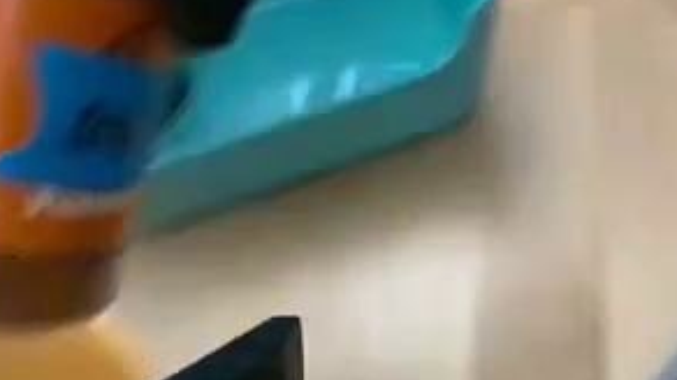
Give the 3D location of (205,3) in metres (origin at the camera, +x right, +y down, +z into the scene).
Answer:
(-0.022, -0.031, 0.130)

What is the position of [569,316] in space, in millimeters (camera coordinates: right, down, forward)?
(85, 46, 266)

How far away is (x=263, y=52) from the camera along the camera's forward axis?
36.8cm

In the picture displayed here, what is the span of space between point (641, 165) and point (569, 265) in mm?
57

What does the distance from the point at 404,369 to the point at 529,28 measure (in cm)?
18.0

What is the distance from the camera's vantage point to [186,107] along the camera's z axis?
1.168ft

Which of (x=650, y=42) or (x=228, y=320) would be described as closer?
(x=228, y=320)

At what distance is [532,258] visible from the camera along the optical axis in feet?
0.929

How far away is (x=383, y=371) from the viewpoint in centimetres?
26.7

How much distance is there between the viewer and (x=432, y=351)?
268 mm

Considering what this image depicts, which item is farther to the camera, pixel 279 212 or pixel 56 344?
pixel 279 212

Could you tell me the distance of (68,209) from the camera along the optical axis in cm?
13.4

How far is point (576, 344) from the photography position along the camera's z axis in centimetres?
25.9

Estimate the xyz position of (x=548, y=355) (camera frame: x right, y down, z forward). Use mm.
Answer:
(75, 59, 258)

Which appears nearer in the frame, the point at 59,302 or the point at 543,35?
the point at 59,302

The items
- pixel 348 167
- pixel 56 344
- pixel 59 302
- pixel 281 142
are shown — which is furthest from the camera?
pixel 348 167

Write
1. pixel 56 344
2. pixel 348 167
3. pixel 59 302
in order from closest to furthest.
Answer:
1. pixel 59 302
2. pixel 56 344
3. pixel 348 167

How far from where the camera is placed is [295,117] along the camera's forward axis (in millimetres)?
280

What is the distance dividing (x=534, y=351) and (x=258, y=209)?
12.8 centimetres

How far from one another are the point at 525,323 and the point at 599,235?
48 mm

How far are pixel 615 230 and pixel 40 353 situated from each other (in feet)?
0.680

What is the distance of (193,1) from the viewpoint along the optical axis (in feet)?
0.420

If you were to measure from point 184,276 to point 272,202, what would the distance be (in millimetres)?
47
